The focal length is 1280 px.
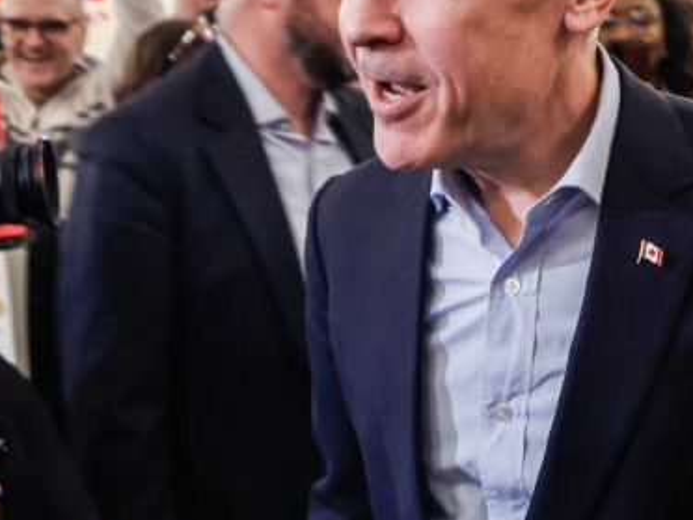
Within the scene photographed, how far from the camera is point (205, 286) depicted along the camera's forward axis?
225 cm

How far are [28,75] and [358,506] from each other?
312cm

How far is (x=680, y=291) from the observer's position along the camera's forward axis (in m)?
1.27

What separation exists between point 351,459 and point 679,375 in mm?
465

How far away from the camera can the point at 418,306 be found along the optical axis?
1417mm

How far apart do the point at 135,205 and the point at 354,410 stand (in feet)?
2.87

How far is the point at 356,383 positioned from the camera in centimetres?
146

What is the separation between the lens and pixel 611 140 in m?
1.37

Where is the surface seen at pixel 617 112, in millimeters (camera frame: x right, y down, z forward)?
(289, -158, 1402)

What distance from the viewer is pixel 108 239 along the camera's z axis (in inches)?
86.7

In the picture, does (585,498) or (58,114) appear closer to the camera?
(585,498)

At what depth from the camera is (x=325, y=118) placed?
97.3 inches

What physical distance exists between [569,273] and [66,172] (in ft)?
9.60

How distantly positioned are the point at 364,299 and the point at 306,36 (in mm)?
1001

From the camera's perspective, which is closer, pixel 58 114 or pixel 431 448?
pixel 431 448

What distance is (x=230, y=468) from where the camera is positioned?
7.48 ft

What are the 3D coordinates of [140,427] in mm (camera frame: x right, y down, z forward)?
(-354, 288, 2185)

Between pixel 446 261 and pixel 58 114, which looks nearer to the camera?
pixel 446 261

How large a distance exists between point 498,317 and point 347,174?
0.31 metres

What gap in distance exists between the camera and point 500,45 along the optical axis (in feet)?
4.28

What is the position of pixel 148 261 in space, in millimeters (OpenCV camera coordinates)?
(-345, 3, 2207)
